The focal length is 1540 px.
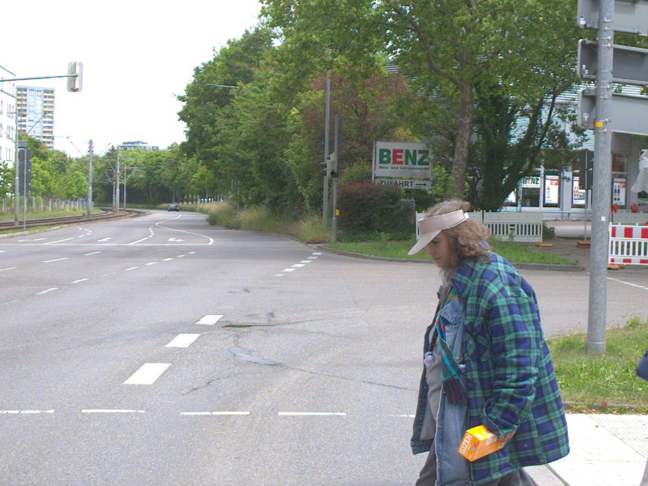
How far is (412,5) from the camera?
1692 inches

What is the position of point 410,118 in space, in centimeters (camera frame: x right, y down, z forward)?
(295, -423, 5247)

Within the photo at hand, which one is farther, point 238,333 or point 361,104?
point 361,104

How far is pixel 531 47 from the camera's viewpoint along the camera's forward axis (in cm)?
4175

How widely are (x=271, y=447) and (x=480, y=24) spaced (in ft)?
123

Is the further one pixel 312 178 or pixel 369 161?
pixel 312 178

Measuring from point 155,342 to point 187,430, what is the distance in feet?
19.8

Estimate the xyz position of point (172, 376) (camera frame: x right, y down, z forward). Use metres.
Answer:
(-1.32, 1.15, 13.38)

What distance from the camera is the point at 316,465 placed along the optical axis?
9186 mm

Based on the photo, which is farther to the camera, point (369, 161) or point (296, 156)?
point (296, 156)

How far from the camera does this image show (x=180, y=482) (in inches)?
339

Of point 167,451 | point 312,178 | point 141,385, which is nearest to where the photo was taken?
point 167,451

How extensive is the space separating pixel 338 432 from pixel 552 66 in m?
33.7

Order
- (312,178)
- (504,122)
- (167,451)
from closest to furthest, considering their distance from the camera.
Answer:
1. (167,451)
2. (504,122)
3. (312,178)

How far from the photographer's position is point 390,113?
5896 cm

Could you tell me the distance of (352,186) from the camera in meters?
54.7

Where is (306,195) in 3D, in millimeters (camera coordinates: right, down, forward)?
(-779, -2163, 70322)

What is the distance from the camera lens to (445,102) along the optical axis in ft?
162

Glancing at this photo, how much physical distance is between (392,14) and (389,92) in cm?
909

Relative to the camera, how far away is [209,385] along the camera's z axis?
12912mm

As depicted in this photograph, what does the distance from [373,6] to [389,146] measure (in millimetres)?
10216

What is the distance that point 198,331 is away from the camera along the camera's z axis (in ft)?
58.4

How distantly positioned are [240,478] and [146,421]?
7.55 ft
